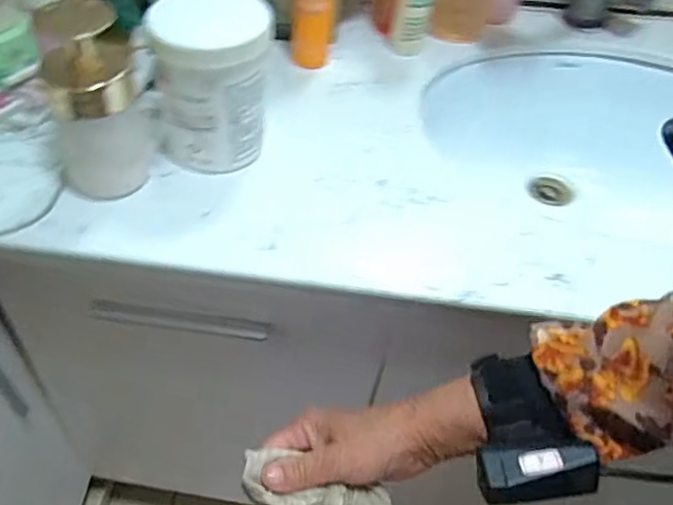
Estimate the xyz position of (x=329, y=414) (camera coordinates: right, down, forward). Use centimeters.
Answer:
(-0.5, 11.8, 43.4)

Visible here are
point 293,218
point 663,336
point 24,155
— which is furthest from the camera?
point 293,218

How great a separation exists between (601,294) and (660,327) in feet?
1.82

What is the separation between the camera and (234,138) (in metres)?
0.58

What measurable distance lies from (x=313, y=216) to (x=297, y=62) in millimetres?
199

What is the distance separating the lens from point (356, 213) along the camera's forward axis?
2.795 ft

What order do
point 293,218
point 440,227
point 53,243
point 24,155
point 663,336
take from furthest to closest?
point 440,227 → point 293,218 → point 24,155 → point 53,243 → point 663,336

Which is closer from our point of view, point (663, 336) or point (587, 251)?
point (663, 336)

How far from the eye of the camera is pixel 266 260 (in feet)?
2.74

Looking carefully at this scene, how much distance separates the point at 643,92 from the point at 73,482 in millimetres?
1059

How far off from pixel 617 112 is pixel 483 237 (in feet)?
0.77

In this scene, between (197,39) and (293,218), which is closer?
(197,39)

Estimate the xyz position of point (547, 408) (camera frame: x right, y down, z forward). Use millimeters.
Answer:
(131, 99, 393)

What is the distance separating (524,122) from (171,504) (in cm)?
95.1

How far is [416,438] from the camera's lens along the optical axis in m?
0.41

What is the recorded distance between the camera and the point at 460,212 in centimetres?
91.7

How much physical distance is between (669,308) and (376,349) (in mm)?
322

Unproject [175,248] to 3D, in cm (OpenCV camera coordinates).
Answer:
(-18.6, -0.5, 68.0)

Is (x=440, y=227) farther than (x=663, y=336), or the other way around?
(x=440, y=227)

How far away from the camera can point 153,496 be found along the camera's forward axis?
45.60 inches

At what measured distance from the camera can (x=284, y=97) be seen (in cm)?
73.7

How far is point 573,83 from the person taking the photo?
2.862 ft

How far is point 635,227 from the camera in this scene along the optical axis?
2.991 feet
